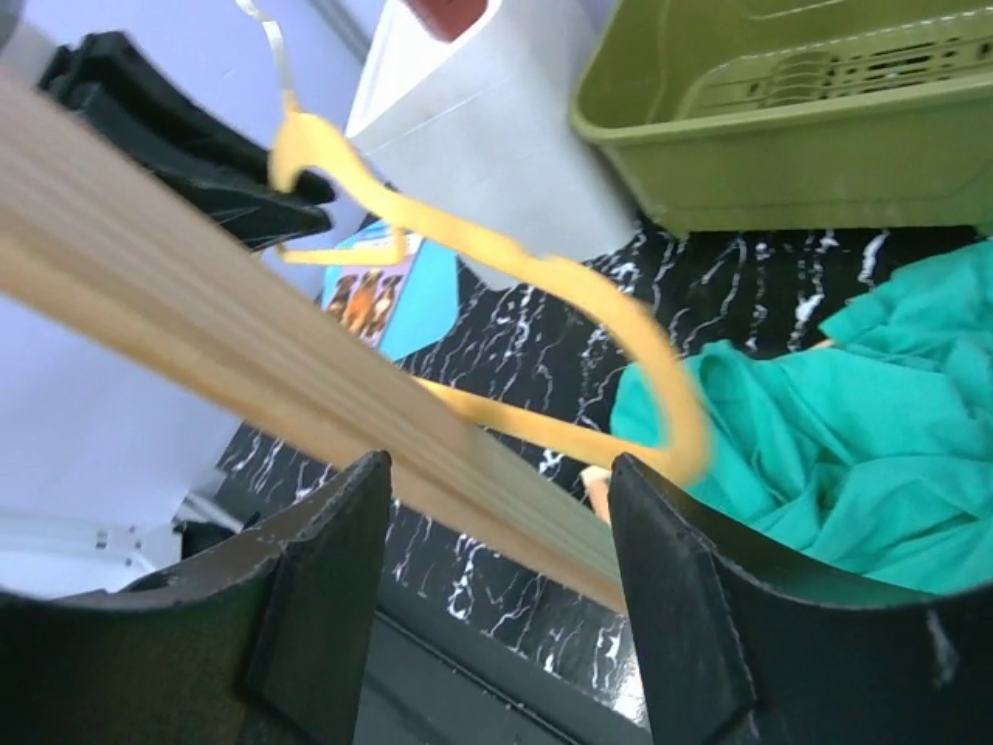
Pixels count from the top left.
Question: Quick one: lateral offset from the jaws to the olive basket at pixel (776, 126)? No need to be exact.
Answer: 19 cm to the right.

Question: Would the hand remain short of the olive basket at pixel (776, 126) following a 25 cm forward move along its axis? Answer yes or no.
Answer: Yes.

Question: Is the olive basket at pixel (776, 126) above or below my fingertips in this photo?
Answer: Above.

